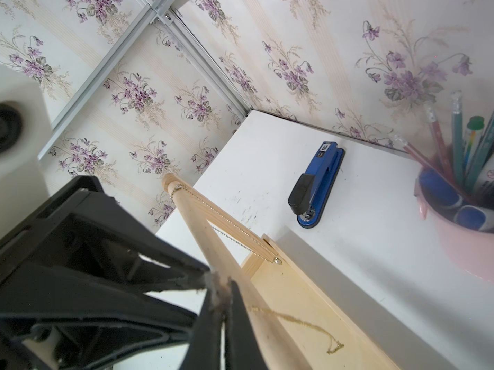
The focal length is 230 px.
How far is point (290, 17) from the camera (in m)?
0.357
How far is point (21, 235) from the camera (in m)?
0.113
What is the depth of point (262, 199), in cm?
51.7
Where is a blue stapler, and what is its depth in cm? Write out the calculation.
Pixel: (310, 193)
Edge pixels: (298, 222), (329, 141)
Apparent size = √((329 − 298)² + (222 − 141)²) = 87 px
Actual size ≈ 15.0 cm
Distance = focal length × actual size / apparent size = 230 × 15.0 / 87 = 39.7 cm
